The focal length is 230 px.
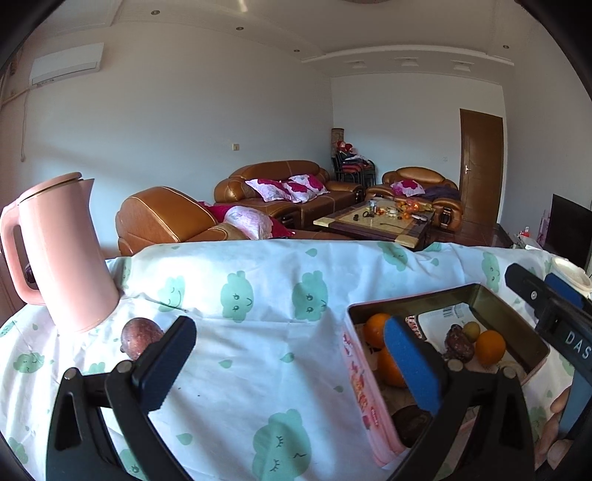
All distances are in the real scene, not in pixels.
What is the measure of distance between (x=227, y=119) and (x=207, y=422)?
2.96 m

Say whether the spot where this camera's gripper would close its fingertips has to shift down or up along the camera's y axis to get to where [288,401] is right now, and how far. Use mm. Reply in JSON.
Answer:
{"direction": "down", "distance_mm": 86}

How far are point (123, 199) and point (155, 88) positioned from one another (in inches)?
48.00

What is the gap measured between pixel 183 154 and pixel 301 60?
2864 mm

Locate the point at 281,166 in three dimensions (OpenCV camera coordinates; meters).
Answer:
(-0.109, -1.199, 2.985)

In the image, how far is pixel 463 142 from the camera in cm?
279.1

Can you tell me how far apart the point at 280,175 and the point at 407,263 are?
2.86 meters

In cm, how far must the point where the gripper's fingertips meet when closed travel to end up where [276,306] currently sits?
13.9

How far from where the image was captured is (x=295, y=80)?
3021mm

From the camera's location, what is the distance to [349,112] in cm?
386.4

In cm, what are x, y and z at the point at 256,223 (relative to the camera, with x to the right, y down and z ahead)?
(-18.9, -17.2, 130.9)

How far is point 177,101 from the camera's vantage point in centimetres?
181.2

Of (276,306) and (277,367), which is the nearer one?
(277,367)

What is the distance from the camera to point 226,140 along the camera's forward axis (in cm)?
247.9

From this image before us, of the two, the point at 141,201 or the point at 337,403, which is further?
the point at 141,201

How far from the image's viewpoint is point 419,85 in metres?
2.82

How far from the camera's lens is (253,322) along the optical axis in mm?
251

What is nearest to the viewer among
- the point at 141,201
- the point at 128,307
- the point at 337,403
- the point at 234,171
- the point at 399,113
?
the point at 337,403

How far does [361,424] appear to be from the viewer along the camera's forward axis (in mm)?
133

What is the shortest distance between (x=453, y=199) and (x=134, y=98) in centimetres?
415.1

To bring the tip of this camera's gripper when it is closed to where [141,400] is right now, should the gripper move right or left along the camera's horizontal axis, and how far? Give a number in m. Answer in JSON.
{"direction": "left", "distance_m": 0.049}

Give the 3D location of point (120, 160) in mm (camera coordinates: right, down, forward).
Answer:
(-1604, -881, 1573)

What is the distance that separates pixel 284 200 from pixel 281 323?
218.9 cm

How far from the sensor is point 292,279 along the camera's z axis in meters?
0.27

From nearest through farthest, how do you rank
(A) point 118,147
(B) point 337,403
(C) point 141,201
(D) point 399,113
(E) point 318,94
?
(B) point 337,403
(C) point 141,201
(A) point 118,147
(D) point 399,113
(E) point 318,94

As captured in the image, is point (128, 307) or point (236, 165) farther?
point (236, 165)

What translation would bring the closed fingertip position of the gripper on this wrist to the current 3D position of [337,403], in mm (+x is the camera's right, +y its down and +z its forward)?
(40, 89, 23)
